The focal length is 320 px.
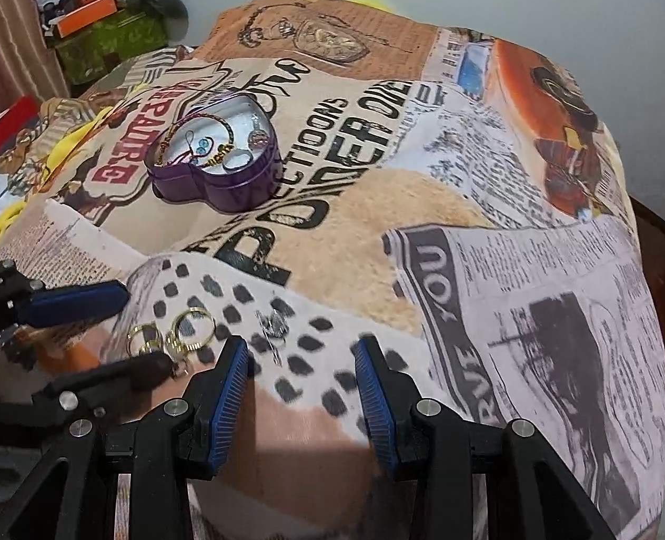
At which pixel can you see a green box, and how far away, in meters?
(108, 44), 0.911 meters

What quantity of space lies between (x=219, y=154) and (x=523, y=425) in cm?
22.3

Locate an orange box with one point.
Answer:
(86, 15)

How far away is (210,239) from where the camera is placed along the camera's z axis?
0.542 feet

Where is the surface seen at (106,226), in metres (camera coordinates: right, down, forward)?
(-0.165, -0.032, 0.196)

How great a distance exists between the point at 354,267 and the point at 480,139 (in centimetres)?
21.1

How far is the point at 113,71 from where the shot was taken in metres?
0.782

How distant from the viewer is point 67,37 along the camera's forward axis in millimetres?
803

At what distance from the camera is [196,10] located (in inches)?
43.20

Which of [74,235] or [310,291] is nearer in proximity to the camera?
[310,291]

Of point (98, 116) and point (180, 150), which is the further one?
point (98, 116)

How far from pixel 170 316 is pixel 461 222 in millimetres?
165

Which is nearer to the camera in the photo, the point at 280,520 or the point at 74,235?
the point at 280,520

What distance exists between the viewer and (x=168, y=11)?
1051mm

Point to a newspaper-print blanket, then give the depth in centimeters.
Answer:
(491, 255), 18.1 centimeters

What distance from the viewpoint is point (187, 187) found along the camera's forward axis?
0.207m

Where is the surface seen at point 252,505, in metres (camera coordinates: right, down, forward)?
(-0.024, 0.077, 0.083)

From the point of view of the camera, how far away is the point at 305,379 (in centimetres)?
11.9

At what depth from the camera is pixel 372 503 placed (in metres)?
0.085

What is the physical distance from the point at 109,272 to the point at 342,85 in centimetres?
29.3
